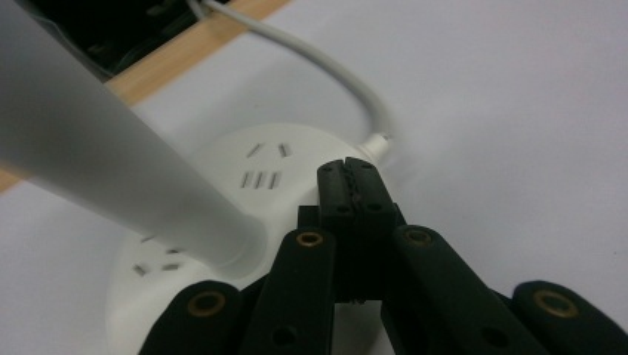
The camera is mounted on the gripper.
How much distance separates the camera from the point at (x=439, y=255), in inches? Answer in a sentence. -> The camera is 2.7 in from the point at (x=439, y=255).
How much greater is the camera distance to the point at (x=37, y=296) than to the blurred white stem seen at (x=104, y=161), in inches? Tell me briefly. -> Around 4.5 in, I think.
The point at (x=271, y=124) — depth, in inches? Tell me briefly. -> Approximately 5.6 in.
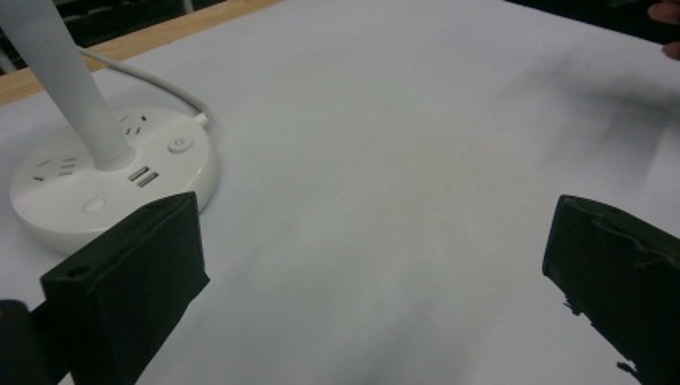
How much distance separates the camera from the point at (x=424, y=215), in inches? Answer in a sentence. -> The camera is 9.5 in from the point at (x=424, y=215).
The point at (x=101, y=53) — depth, in inches? Tell me briefly. -> Approximately 14.7 in.
